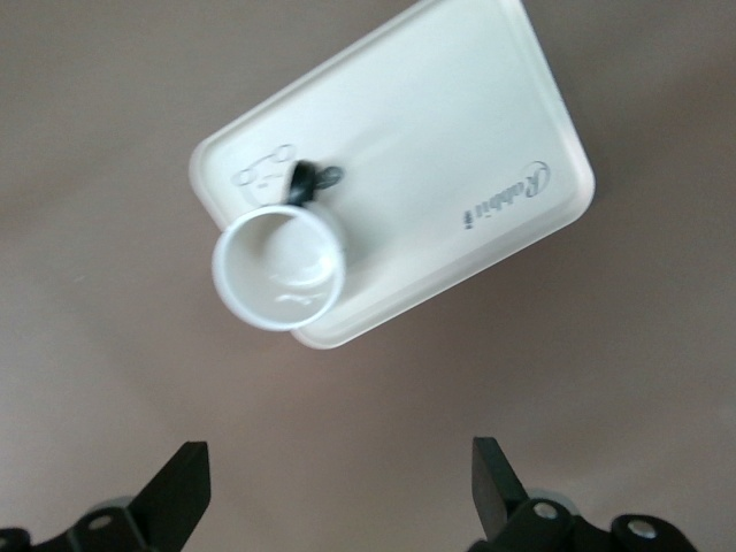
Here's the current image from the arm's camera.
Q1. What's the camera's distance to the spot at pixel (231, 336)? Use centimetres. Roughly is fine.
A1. 44 centimetres

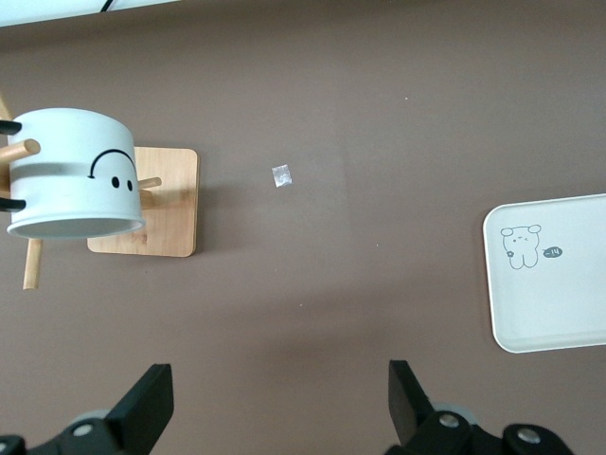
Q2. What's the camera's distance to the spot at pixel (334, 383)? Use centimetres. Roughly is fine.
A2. 55 centimetres

